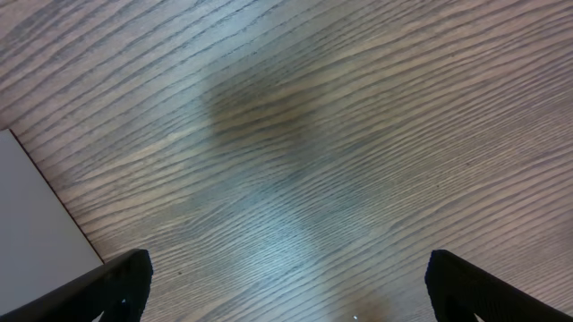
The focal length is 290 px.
Measure the straight-line distance from the surface at 59,173 to the box near 37,227. Tell me briefly. Answer: approx 4.4 cm
At what distance from the camera does the surface at 33,191 appear? Tell me briefly. Answer: Roughly 21.4 cm from the viewpoint.
For this image, determine the depth of the box near 37,227. Tell me briefly. Answer: Roughly 20.6 cm.
Depth check: which is nearer the camera, the surface at 62,203 or the surface at 312,264? Tell me briefly. Answer: It looks like the surface at 62,203 is nearer.
From the camera's point of view, is the surface at 542,255 or the surface at 302,16 farther away? Tell me briefly. Answer: I'd go with the surface at 542,255.
Along the viewing direction, how far away is the surface at 19,161? Tell me briefly. Answer: Roughly 21.2 cm.
Could you tell me how far apart the surface at 302,16 and the surface at 33,191 really are? Tell me briefly. Answer: My estimate is 23.8 cm.
